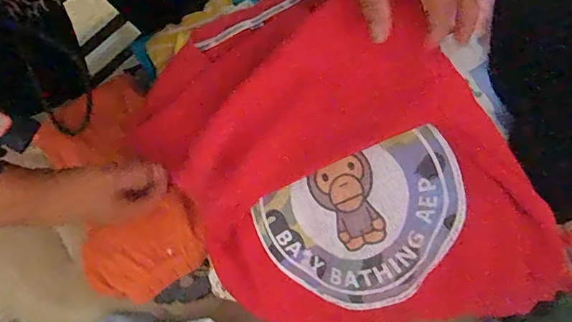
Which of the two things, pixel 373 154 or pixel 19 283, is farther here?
pixel 19 283

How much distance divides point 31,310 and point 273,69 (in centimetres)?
39.6

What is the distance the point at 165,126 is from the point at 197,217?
0.104 metres

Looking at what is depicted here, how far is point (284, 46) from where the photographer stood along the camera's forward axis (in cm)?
41.7

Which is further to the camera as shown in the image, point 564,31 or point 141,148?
point 564,31

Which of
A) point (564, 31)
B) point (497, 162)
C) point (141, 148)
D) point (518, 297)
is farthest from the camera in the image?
point (564, 31)

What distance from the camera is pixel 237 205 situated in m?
0.476

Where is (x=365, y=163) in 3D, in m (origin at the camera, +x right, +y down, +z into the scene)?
(0.073, 0.002, 0.418)

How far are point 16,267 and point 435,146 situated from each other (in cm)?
49.0

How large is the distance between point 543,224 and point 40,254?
0.539 m

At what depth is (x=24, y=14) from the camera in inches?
17.01

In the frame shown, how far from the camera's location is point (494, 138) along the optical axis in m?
0.388

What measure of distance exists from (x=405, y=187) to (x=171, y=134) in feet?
0.823

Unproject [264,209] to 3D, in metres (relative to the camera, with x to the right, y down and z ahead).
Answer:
(-0.022, 0.049, 0.467)

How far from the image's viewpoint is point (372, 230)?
0.419 metres

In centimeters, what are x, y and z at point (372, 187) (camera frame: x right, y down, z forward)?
(7.9, 2.4, 41.6)

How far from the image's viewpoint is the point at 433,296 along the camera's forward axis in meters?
0.467

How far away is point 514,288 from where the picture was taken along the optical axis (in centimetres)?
44.0

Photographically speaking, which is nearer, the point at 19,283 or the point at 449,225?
the point at 449,225

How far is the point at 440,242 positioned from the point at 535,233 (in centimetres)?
8.1

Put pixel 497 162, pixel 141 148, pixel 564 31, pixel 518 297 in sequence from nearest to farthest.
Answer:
pixel 497 162
pixel 518 297
pixel 141 148
pixel 564 31

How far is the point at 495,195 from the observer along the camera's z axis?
1.301 ft

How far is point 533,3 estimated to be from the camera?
0.592m
